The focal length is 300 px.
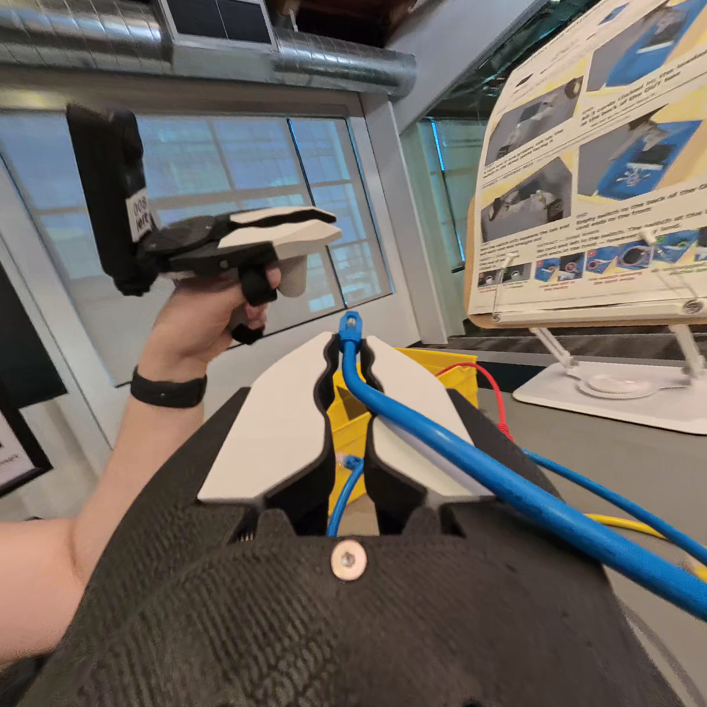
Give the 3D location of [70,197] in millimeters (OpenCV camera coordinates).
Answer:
(-2126, -1176, 2231)

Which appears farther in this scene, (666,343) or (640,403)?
(666,343)

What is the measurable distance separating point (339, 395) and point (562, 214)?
41.6 cm

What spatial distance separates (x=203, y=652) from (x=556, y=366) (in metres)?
0.621

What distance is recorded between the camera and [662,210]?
0.291 m

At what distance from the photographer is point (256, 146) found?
2.899 meters

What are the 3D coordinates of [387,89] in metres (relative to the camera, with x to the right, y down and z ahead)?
(0.326, -2.529, 2.839)

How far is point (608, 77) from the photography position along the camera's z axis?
334 mm

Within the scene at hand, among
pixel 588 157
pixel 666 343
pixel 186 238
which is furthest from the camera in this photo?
pixel 666 343

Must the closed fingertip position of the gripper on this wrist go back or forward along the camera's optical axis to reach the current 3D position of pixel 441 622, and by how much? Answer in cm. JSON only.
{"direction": "back", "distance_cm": 10.2}

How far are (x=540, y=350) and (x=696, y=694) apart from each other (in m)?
2.801

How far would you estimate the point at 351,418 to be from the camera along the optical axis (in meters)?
0.533

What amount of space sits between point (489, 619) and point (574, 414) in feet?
1.462

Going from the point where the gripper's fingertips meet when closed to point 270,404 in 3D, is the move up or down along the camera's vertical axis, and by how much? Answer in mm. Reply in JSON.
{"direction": "down", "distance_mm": 22}

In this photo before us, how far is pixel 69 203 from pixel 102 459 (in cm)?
192.7

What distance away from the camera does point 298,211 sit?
0.850ft

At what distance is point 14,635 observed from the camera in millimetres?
248

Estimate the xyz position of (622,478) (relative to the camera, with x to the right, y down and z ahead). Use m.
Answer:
(0.255, 0.119, 0.281)

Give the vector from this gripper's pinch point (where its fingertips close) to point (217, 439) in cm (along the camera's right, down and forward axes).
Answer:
(-3.4, 2.9, -6.8)

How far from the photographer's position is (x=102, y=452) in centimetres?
220.0

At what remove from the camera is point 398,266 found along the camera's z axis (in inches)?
146.49

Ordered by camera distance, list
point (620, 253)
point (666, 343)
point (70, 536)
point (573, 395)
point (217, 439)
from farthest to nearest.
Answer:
point (666, 343) > point (573, 395) > point (620, 253) > point (70, 536) > point (217, 439)

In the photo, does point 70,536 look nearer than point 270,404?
No

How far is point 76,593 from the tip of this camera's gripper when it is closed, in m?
0.358

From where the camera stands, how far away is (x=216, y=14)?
1.853 metres

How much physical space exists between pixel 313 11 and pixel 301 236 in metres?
3.879
